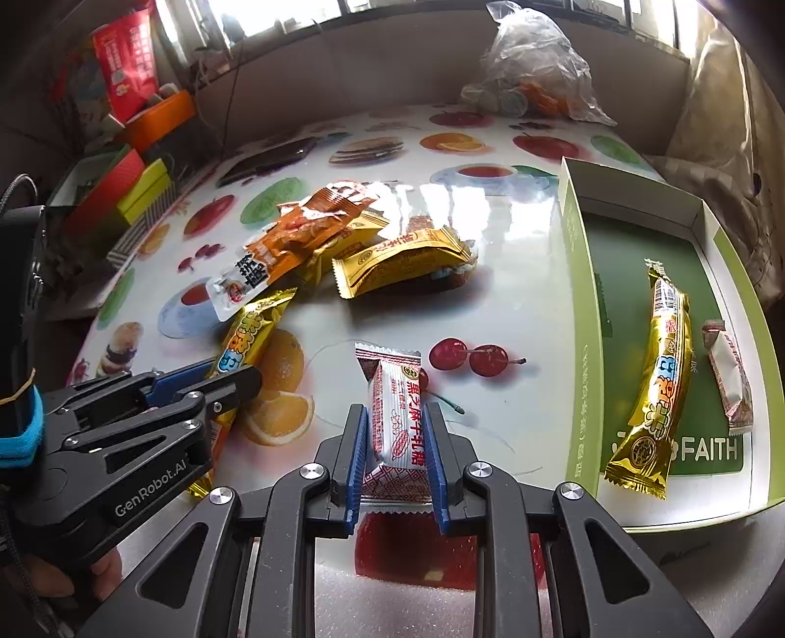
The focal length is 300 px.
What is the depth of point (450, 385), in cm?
14.3
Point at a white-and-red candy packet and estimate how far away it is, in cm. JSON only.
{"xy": [396, 475], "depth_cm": 9.6}
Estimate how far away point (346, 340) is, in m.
0.169
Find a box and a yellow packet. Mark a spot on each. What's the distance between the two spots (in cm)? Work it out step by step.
Box: pixel (619, 220), depth: about 17.7 cm
Yellow packet: pixel (423, 251), depth: about 16.9 cm
Difference in the image plane: about 16.9 cm
Depth difference = 17.7 - 16.9 = 0.8 cm
Straight-line distance = sqrt(difference in the image plane^2 + depth difference^2) = sqrt(16.9^2 + 0.8^2) = 16.9 cm
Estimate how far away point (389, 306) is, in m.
0.176
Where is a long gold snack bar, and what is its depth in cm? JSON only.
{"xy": [254, 322], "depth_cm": 16.1}
